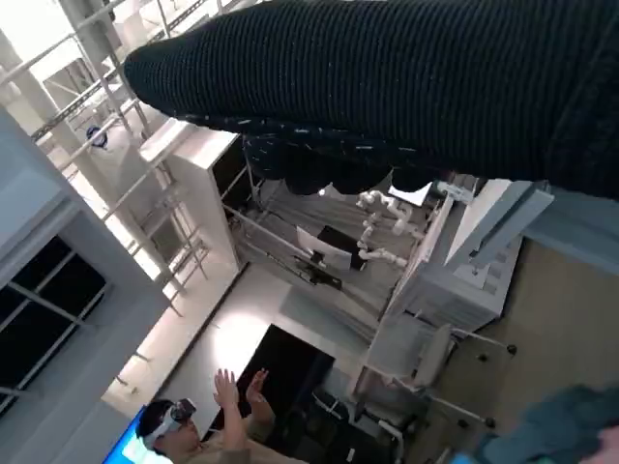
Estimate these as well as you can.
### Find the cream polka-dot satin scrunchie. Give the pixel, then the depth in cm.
Not in the image

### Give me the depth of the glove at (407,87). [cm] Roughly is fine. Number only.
6

